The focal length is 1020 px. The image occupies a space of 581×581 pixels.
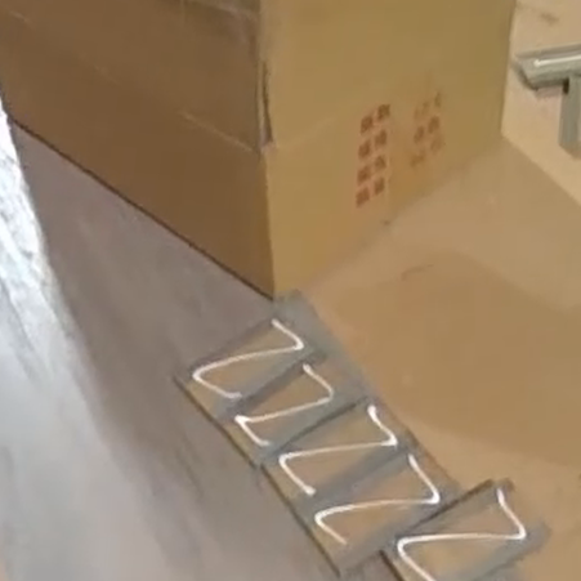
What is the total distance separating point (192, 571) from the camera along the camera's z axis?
1.775 ft

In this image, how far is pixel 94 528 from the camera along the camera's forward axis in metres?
0.553

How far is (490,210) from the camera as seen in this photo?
0.713 metres

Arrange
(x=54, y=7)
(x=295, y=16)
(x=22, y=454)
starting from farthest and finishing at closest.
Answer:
(x=54, y=7) → (x=22, y=454) → (x=295, y=16)

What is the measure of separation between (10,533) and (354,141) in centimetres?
29.9

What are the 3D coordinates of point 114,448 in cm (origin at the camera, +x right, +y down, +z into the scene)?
(-10.0, 9.0, 58.9)

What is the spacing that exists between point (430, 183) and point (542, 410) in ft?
0.641

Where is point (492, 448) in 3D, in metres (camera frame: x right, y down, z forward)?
(0.116, 0.090, 0.587)

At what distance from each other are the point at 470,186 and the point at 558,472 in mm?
235

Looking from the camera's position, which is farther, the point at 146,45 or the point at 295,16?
the point at 146,45

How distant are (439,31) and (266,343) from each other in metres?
0.227

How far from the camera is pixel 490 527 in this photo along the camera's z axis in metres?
0.542

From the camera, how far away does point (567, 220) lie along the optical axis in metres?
0.709

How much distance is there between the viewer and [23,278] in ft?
2.257

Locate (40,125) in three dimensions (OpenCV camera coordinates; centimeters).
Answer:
(-18.8, -12.4, 76.5)

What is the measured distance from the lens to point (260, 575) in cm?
53.5

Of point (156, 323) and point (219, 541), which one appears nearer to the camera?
point (219, 541)

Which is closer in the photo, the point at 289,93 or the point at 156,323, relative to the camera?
the point at 289,93

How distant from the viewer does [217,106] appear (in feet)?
1.929

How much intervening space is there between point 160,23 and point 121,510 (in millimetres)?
273

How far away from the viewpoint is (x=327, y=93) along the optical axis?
0.584 m

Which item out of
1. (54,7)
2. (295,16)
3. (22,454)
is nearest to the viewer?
(295,16)

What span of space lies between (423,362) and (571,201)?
17.5 centimetres
